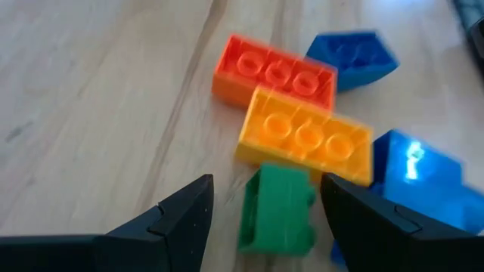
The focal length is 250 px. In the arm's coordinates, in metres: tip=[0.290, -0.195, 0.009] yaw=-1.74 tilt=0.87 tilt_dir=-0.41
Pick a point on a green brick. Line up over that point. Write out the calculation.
Green brick: at (276, 209)
Where the gripper would land: (266, 181)
Offset right in the picture ≈ -0.003 m
Offset up in the picture ≈ -0.016 m
Picture right, in the arm's axes = (cos(yaw), sin(yaw)) = (cos(-1.74), sin(-1.74)) = (-0.168, -0.986)
Picture up, in the arm's axes = (-sin(yaw), cos(yaw)) = (0.986, -0.168)
Move = offset right · picture right + offset up · picture up = -0.003 · (-0.168, -0.986) + (-0.016) · (0.986, -0.168) = (-0.015, 0.006) m
New position = tip + move = (0.290, -0.195) + (-0.015, 0.006) = (0.275, -0.189) m
Distance to move = √((-0.015)² + 0.006²) = 0.016 m
Already lined up (within 0.02 m)? 0.016 < 0.02, so yes
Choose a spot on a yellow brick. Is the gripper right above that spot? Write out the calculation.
Yellow brick: at (305, 141)
Where the gripper would land: (266, 181)
Offset right in the picture ≈ 0.017 m
Offset up in the picture ≈ 0.018 m
Picture right, in the arm's axes = (cos(yaw), sin(yaw)) = (cos(-1.74), sin(-1.74)) = (-0.168, -0.986)
Picture up, in the arm's axes = (-sin(yaw), cos(yaw)) = (0.986, -0.168)
Move = offset right · picture right + offset up · picture up = 0.017 · (-0.168, -0.986) + 0.018 · (0.986, -0.168) = (0.015, -0.020) m
New position = tip + move = (0.290, -0.195) + (0.015, -0.020) = (0.305, -0.215) m
Distance to move = √(0.015² + (-0.020)²) = 0.025 m
Lined up (within 0.02 m)? 0.025 ≥ 0.02, so no
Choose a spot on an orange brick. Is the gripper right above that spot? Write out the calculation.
Orange brick: at (274, 73)
Where the gripper would land: (266, 181)
Offset right in the picture ≈ 0.004 m
Offset up in the picture ≈ 0.059 m
Picture right, in the arm's axes = (cos(yaw), sin(yaw)) = (cos(-1.74), sin(-1.74)) = (-0.168, -0.986)
Picture up, in the arm's axes = (-sin(yaw), cos(yaw)) = (0.986, -0.168)
Move = offset right · picture right + offset up · picture up = 0.004 · (-0.168, -0.986) + 0.059 · (0.986, -0.168) = (0.058, -0.014) m
New position = tip + move = (0.290, -0.195) + (0.058, -0.014) = (0.348, -0.209) m
Distance to move = √(0.058² + (-0.014)²) = 0.060 m
Lined up (within 0.02 m)? 0.060 ≥ 0.02, so no
